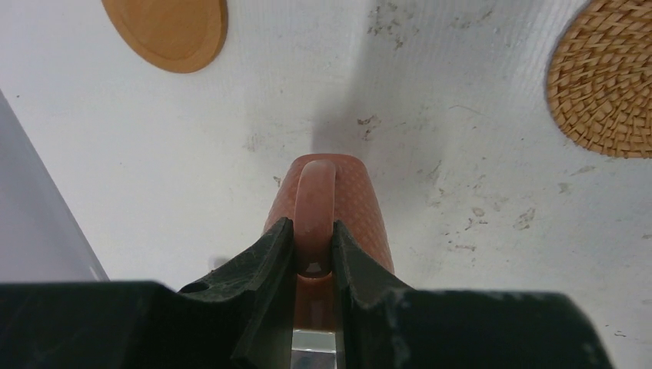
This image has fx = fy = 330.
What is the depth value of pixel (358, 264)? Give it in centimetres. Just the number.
9.3
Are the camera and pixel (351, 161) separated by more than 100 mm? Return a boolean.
True
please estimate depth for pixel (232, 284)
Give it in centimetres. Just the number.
7.7
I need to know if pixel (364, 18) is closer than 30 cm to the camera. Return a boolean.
True
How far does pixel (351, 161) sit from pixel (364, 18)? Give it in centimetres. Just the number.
8.3
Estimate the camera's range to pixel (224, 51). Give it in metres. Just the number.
0.226
